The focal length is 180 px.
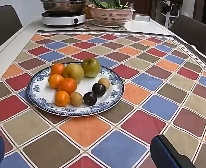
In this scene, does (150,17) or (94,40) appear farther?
(150,17)

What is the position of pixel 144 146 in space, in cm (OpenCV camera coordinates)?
(7.0, 10.1, 27.4)

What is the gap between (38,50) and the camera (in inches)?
23.32

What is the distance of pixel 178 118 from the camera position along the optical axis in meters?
0.336

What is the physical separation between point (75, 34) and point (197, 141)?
26.02 inches

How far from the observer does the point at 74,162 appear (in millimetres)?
239

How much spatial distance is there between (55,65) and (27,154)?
237 millimetres

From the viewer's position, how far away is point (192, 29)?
0.875 meters

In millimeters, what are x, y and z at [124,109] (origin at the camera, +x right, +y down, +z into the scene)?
(43, 51, 352)

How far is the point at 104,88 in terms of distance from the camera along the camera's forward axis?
14.78 inches

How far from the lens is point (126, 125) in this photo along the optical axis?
0.315 meters

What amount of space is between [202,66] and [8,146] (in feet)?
2.128

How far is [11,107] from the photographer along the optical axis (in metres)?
0.327

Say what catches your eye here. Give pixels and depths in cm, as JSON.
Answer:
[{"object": "white induction cooker", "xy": [63, 19], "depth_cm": 84.0}, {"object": "blue-and-white plate", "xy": [108, 104], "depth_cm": 34.2}, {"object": "steel pot", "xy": [64, 4], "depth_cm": 81.6}, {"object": "green apple", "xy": [90, 67], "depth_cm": 42.1}, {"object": "yellow-green pear", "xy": [73, 72], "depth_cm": 39.2}]

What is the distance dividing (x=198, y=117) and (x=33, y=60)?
1.579ft

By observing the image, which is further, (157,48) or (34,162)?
(157,48)

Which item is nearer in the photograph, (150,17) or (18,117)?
(18,117)

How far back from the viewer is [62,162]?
238 mm
